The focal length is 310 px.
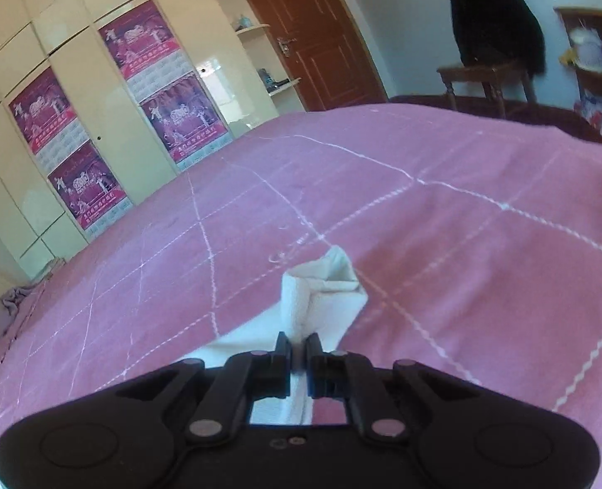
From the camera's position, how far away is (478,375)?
0.465 feet

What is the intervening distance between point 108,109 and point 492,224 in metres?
1.971

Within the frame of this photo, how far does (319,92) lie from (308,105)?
6.63 inches

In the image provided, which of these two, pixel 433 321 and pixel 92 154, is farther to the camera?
pixel 92 154

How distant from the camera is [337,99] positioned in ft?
8.173

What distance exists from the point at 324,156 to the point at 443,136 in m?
0.214

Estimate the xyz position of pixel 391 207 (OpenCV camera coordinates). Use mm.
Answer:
(96, -41, 319)

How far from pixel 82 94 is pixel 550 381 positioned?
2.135 m

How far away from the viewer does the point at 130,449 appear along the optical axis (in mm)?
42

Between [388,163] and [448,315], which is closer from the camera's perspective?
[448,315]

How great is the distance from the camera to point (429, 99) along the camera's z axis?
7.275 ft

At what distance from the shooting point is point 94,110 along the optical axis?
1424 mm

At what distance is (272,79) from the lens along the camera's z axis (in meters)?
2.171

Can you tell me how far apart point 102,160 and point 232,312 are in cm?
179.2

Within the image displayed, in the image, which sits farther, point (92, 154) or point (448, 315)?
point (92, 154)

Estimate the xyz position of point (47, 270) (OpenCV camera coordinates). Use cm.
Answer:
(-159.0, 12.7, 145.8)

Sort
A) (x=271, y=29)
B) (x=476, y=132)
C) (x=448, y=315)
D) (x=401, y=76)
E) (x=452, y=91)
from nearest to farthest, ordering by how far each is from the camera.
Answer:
(x=448, y=315)
(x=476, y=132)
(x=452, y=91)
(x=271, y=29)
(x=401, y=76)

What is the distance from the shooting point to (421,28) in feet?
5.803

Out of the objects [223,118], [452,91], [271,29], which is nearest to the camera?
[452,91]

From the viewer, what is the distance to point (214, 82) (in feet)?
5.492

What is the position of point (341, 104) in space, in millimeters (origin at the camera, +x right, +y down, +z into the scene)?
(355, -1237, 2529)

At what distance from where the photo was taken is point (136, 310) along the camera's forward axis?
1.385 ft

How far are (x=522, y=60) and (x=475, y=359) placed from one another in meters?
1.809
